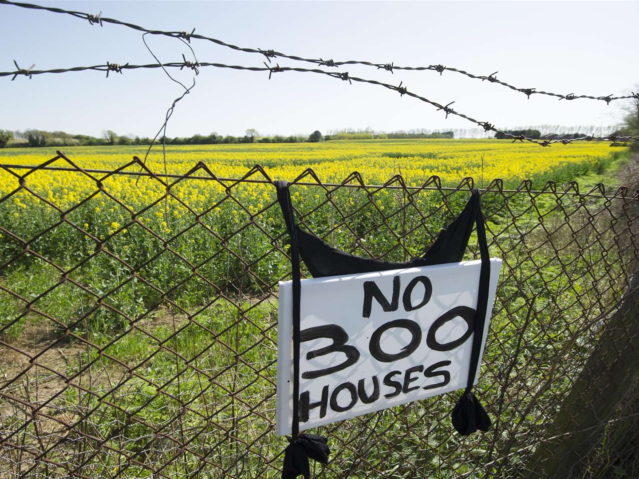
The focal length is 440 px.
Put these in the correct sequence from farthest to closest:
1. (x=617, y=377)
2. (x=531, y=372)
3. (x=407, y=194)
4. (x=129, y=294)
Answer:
1. (x=129, y=294)
2. (x=531, y=372)
3. (x=617, y=377)
4. (x=407, y=194)

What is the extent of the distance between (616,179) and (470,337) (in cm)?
2061

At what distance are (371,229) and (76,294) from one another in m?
4.35

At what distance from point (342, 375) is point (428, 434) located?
0.92 metres

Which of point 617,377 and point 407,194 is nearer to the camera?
point 407,194

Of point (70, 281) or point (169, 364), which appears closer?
point (70, 281)

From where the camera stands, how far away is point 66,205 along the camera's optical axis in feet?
28.9

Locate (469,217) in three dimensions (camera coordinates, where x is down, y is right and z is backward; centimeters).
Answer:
(-8, 53, -156)

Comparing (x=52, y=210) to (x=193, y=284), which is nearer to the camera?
(x=193, y=284)

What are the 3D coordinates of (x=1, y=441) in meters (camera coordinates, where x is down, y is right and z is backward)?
(0.58, -0.92, -1.25)

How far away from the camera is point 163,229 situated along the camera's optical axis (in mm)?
6289

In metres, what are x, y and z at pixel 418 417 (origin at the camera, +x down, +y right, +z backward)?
(1.09, 0.61, -2.71)

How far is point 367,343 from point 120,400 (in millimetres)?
2182

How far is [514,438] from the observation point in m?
2.26

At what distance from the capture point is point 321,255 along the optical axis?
1.34m

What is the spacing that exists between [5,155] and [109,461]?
39.2 m

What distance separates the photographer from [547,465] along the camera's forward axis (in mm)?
2185

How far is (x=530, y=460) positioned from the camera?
86.4 inches

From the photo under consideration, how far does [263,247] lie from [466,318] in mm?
4727

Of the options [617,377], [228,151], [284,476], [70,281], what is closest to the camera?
[70,281]

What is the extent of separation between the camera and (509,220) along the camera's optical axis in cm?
1046

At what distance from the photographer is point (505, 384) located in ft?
6.87

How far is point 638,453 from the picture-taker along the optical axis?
2.42 metres
